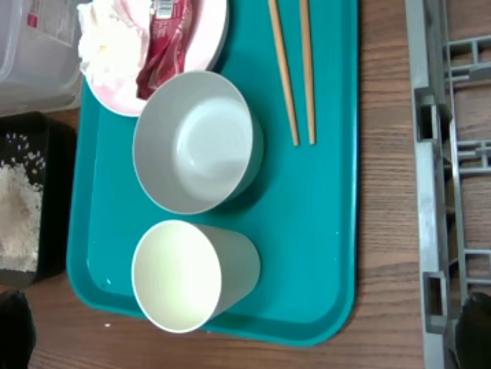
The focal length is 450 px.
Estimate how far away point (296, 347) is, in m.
0.350
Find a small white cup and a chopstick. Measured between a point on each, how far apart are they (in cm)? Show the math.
Small white cup: pixel (196, 261), depth ≈ 30.8 cm
Chopstick: pixel (284, 72), depth ≈ 38.3 cm
Difference across the image ≈ 15.9 cm
Depth difference = 38.3 - 30.8 = 7.5 cm
Straight-line distance = √(difference across the image² + depth difference²) = √(15.9² + 7.5²) = 17.6 cm
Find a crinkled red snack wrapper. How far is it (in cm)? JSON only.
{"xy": [172, 0], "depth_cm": 45.0}
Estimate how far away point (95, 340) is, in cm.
45.2
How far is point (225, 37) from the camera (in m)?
0.421
